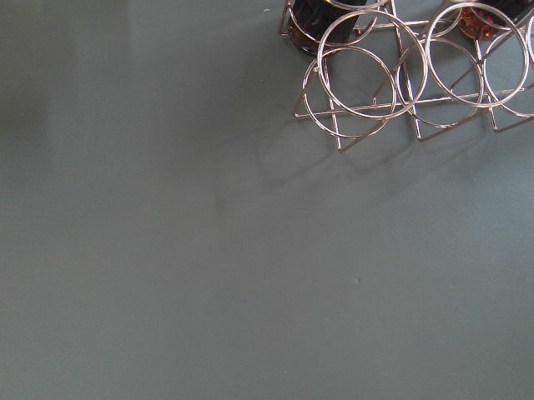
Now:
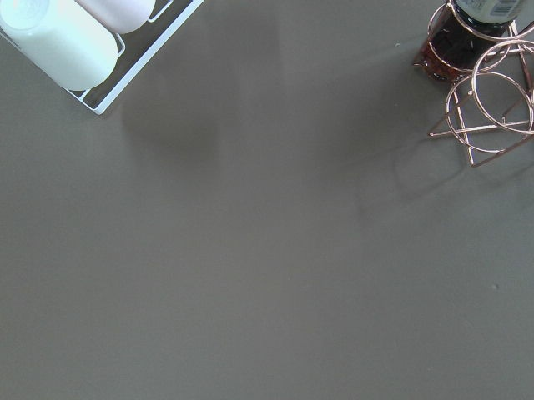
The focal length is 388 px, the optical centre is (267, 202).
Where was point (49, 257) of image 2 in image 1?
out of view
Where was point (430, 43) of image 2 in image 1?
[290, 11]
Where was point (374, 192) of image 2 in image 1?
[234, 178]
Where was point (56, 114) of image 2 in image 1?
out of view
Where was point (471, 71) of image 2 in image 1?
[336, 45]
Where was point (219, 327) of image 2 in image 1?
[49, 338]
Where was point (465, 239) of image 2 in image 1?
[329, 230]
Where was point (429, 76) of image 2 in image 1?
[297, 48]
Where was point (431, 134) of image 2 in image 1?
[296, 115]
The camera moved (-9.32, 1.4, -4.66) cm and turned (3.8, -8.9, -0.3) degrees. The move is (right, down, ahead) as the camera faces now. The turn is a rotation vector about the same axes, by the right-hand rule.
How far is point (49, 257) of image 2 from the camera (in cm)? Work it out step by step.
Match in image 1: out of view, so can't triangulate
Depth by eye ≈ 44.5 cm
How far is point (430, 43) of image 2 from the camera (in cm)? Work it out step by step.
Match in image 1: (290, 11)
Lens distortion: small
Corrected for the turn = (290, 11) rotated by (-3.8, 8.9, 0.3) degrees = (351, 39)
Shift in x = 351 - 430 = -79 px
Pixels from centre = 351 - 267 = 84 px
Depth = (focal length · move right - pixels from centre · move ahead) / shift = (388 · (-9.32) - 84 · (-4.66)) / (-79) = (-3616.16 - (-391.44)) / (-79) = -3224.72 / (-79) = 40.8 cm
